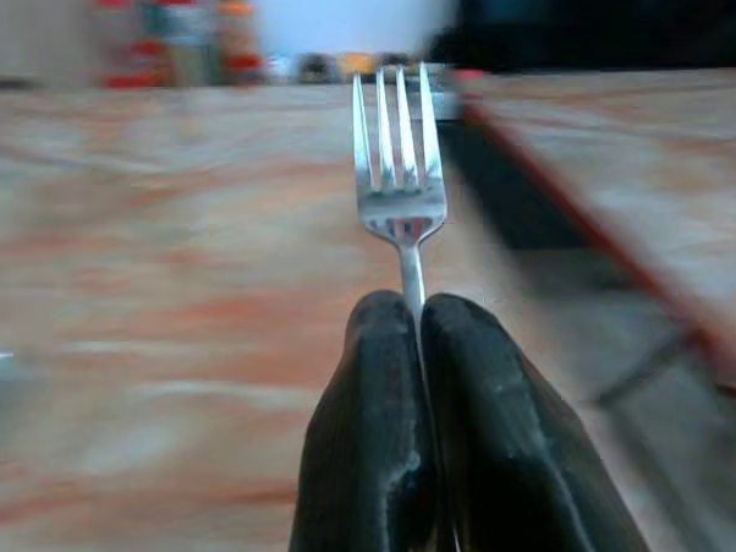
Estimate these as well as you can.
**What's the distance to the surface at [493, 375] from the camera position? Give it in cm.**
6.6 centimetres

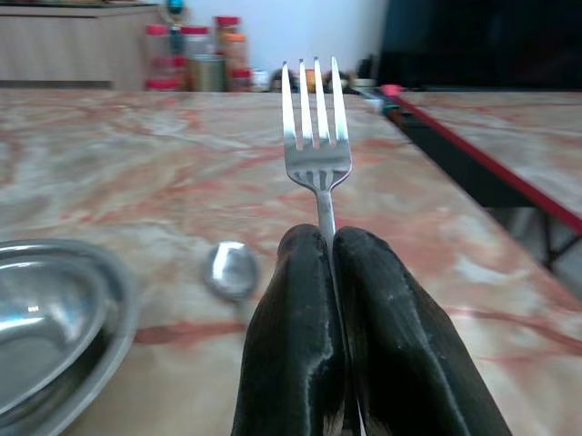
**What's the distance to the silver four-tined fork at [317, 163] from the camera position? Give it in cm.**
12.9 centimetres

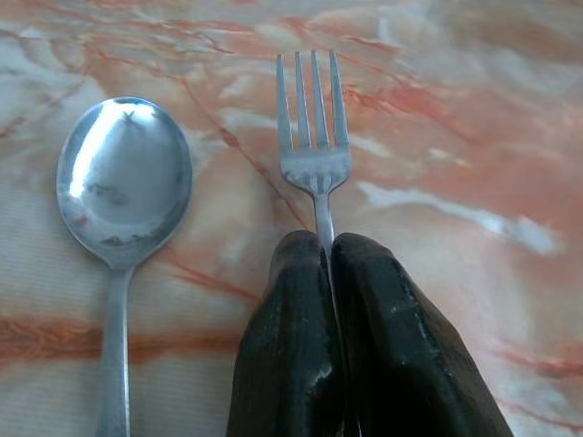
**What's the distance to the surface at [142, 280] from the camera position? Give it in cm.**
11.8 centimetres

